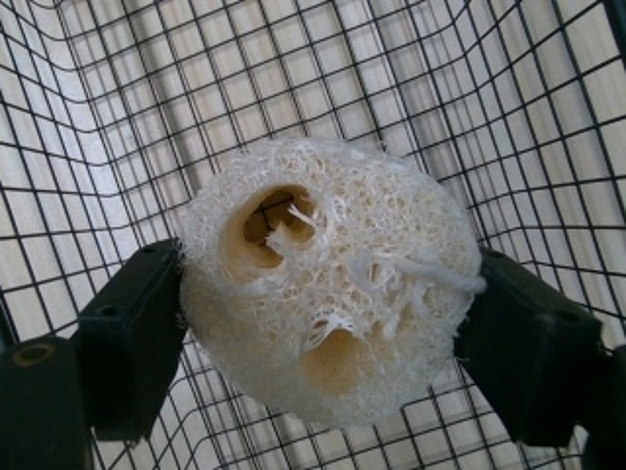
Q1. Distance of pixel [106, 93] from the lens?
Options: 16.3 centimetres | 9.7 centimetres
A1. 16.3 centimetres

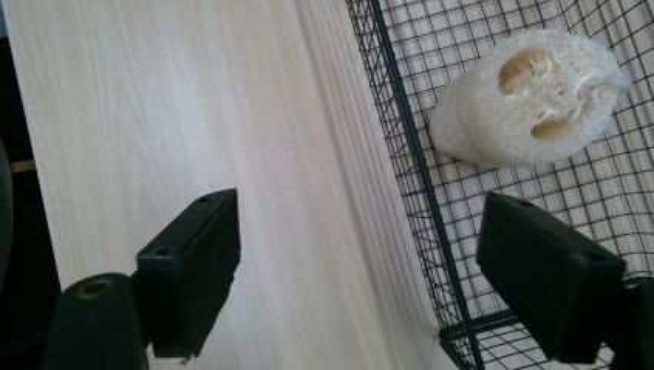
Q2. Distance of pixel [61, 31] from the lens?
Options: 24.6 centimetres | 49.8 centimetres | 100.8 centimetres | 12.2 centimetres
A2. 24.6 centimetres

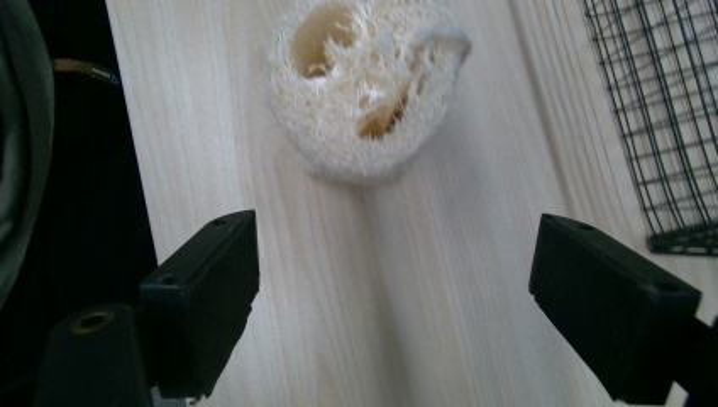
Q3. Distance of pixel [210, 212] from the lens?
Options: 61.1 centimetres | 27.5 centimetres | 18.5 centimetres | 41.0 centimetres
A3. 18.5 centimetres

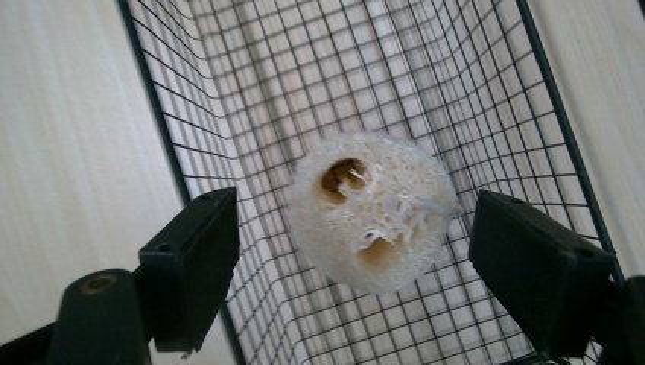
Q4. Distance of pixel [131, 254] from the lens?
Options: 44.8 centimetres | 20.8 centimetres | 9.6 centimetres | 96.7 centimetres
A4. 20.8 centimetres

